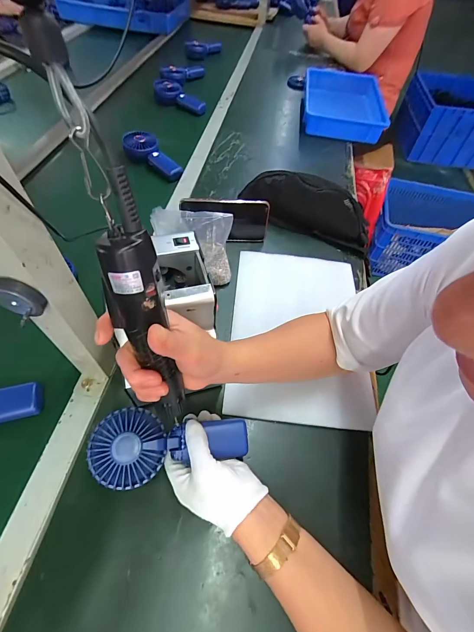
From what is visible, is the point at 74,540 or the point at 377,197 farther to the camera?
the point at 377,197

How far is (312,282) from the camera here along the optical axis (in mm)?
659

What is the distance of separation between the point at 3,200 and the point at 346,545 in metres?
0.476

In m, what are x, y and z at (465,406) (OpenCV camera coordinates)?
(0.165, 0.066, 0.213)

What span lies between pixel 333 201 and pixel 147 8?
1304 millimetres

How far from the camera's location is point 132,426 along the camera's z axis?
334 mm

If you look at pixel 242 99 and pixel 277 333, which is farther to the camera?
pixel 242 99

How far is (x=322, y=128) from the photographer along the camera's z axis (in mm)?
860

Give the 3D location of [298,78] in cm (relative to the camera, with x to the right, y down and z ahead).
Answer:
(21.9, -84.8, 104.9)

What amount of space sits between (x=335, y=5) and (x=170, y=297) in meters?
2.419

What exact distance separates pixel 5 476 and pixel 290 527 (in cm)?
51.5

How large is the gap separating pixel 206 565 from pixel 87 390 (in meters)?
0.260

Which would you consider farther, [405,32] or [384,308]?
[405,32]

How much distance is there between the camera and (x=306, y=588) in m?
0.280

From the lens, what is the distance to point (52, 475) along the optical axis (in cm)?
35.4

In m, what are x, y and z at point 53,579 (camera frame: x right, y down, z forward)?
(-0.190, 0.274, 0.306)

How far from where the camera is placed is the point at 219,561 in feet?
1.074

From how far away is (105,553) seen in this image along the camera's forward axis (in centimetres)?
32.0

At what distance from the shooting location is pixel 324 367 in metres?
0.394

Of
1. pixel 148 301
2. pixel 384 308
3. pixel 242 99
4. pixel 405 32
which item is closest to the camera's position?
pixel 148 301

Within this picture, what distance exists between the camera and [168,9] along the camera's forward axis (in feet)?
4.070

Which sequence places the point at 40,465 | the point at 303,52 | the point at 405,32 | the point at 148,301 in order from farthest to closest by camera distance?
the point at 303,52
the point at 405,32
the point at 40,465
the point at 148,301

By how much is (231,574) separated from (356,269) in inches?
21.00
